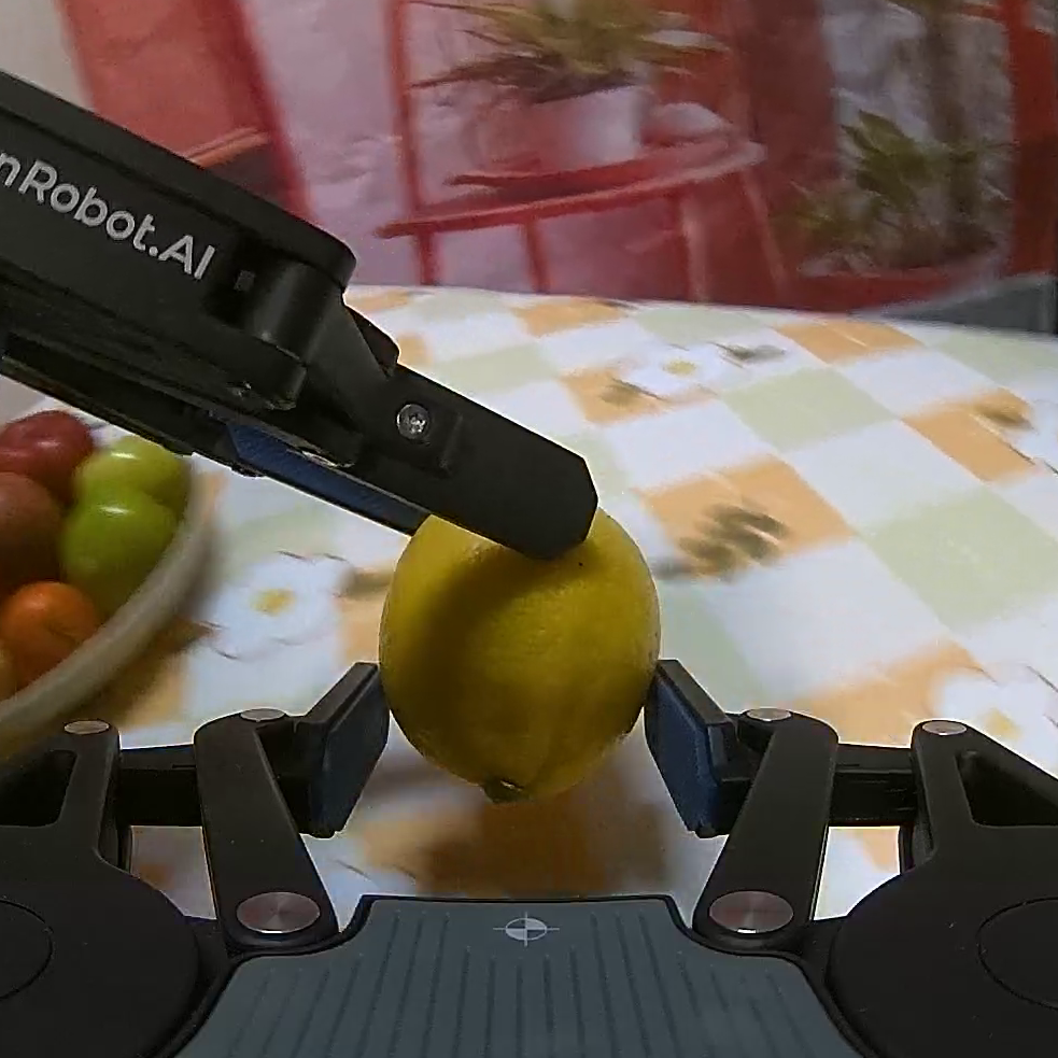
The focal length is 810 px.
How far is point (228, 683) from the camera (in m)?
0.245
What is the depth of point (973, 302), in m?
1.016
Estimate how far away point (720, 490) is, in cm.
27.6
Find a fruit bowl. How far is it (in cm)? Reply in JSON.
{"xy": [48, 685], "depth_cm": 21.9}
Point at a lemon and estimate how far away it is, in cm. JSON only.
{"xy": [519, 652], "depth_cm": 12.6}
